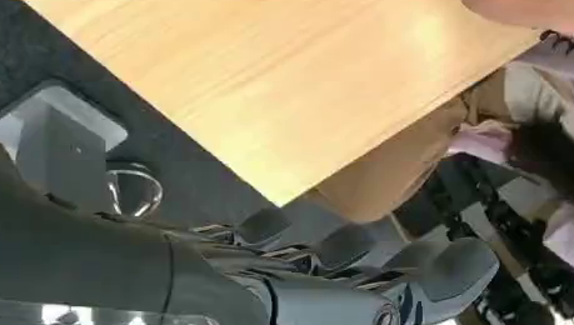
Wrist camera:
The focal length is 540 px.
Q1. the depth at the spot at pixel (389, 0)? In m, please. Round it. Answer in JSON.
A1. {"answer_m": 0.5}

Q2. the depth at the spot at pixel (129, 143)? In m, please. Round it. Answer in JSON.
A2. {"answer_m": 1.5}

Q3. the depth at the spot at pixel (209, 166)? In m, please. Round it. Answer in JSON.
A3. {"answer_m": 1.8}

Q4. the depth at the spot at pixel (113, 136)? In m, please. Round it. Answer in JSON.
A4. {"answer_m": 1.5}

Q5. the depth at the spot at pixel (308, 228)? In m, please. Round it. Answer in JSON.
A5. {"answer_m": 2.3}

